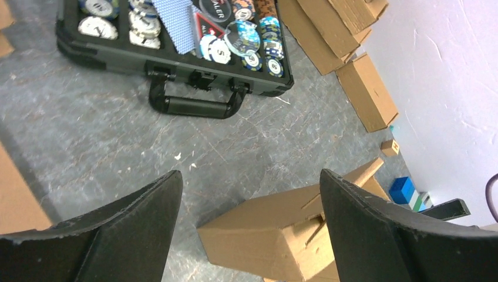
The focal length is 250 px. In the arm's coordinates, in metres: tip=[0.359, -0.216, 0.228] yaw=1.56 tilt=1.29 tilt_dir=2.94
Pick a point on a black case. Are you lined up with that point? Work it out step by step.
Black case: pixel (99, 53)
Where the gripper would land if lowered vertically: (160, 206)
Offset right in the picture ~ -0.097 m
Offset up in the picture ~ 0.156 m
Picture right, in the arm's axes = (cos(yaw), sin(yaw)) = (cos(1.56), sin(1.56)) = (0.011, 1.000)
Picture up, in the arm's axes = (-sin(yaw), cos(yaw)) = (-1.000, 0.011)
Move = offset right * picture right + offset up * picture up = -0.097 * (0.011, 1.000) + 0.156 * (-1.000, 0.011) = (-0.157, -0.095) m
New position = tip + move = (0.359, -0.216) + (-0.157, -0.095) = (0.202, -0.311) m
Distance to move = sqrt((-0.157)**2 + (-0.095)**2) = 0.184 m
Lined up (within 0.02 m)? 0.184 >= 0.02, so no
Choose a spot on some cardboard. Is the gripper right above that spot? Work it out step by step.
Cardboard: pixel (23, 215)
Where the gripper would land if lowered vertically: (160, 206)
Offset right in the picture ~ -0.126 m
Offset up in the picture ~ -0.016 m
Picture right, in the arm's axes = (cos(yaw), sin(yaw)) = (cos(1.56), sin(1.56)) = (0.011, 1.000)
Picture up, in the arm's axes = (-sin(yaw), cos(yaw)) = (-1.000, 0.011)
Move = offset right * picture right + offset up * picture up = -0.126 * (0.011, 1.000) + (-0.016) * (-1.000, 0.011) = (0.015, -0.126) m
New position = tip + move = (0.359, -0.216) + (0.015, -0.126) = (0.374, -0.342) m
Distance to move = sqrt(0.015**2 + (-0.126)**2) = 0.127 m
Lined up (within 0.02 m)? 0.127 >= 0.02, so no
